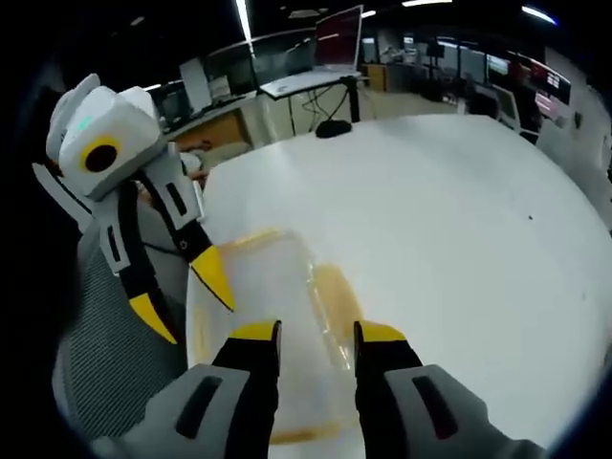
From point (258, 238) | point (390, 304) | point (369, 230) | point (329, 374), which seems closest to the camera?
point (329, 374)

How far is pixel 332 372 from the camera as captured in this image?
6.19 inches

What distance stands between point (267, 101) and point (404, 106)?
237.8cm

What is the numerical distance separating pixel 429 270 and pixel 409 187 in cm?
15.4

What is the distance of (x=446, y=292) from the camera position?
0.602 ft

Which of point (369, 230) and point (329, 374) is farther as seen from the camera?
point (369, 230)

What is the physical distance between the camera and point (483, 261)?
19.2cm

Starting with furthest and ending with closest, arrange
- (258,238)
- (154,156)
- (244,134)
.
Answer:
(244,134)
(258,238)
(154,156)

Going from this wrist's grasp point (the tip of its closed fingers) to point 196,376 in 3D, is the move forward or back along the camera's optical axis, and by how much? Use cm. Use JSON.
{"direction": "back", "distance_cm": 8.1}

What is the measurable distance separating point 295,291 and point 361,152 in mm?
320

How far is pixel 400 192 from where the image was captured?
0.980 ft

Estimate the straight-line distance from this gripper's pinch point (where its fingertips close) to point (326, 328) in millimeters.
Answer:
74

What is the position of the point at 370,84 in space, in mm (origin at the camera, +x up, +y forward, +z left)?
(3529, 3748, -1351)

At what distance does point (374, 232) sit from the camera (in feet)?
0.840

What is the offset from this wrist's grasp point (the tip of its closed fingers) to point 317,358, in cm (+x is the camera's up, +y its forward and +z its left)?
(-6.6, 4.2, 0.7)

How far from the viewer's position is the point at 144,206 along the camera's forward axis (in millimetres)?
242

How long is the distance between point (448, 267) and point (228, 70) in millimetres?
3742

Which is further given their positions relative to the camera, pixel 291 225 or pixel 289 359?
pixel 291 225

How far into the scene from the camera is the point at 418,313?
17.8 cm

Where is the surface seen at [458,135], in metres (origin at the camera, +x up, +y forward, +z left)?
(0.281, 0.423, -0.417)

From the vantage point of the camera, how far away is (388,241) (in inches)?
9.59

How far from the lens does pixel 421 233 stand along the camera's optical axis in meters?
0.241

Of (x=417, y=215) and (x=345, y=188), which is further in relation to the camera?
(x=345, y=188)

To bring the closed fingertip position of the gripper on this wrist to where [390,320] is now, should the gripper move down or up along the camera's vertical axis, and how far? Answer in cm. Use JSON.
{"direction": "down", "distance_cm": 3.4}

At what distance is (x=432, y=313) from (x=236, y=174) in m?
0.459

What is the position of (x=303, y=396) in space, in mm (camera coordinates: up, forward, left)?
(-154, 144, 10)

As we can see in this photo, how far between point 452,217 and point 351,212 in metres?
0.155
